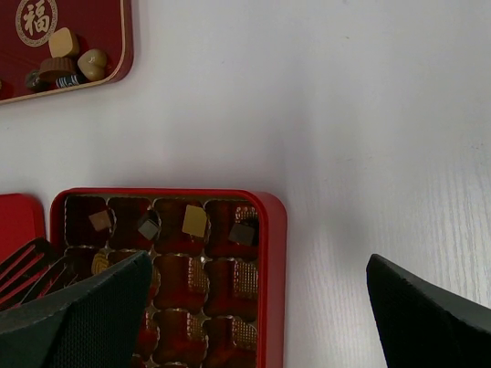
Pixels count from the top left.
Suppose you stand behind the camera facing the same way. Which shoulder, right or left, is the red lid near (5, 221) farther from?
right
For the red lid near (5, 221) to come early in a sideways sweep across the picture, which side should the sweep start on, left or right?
left
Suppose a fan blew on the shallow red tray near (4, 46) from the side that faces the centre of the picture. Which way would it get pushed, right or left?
left
